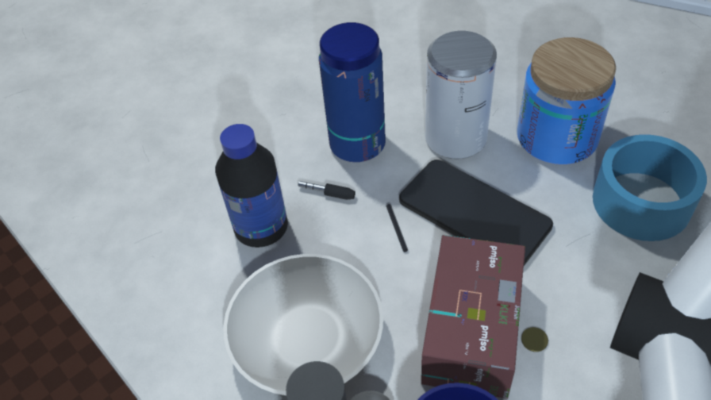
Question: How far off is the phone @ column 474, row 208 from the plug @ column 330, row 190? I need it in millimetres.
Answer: roughly 144 millimeters

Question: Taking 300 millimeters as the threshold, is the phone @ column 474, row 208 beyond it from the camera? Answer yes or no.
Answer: yes

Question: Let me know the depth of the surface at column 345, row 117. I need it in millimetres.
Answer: It's about 720 millimeters away.

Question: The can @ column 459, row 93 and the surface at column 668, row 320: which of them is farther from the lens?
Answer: The can @ column 459, row 93 is farther.

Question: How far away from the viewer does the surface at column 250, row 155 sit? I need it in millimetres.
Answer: Its depth is about 638 millimeters.

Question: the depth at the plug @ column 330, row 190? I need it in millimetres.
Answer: The plug @ column 330, row 190 sits about 741 millimeters away.

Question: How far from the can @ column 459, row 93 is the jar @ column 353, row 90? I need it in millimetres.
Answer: ~100 millimeters

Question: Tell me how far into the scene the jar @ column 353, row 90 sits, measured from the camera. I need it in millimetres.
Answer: 691 millimeters from the camera.

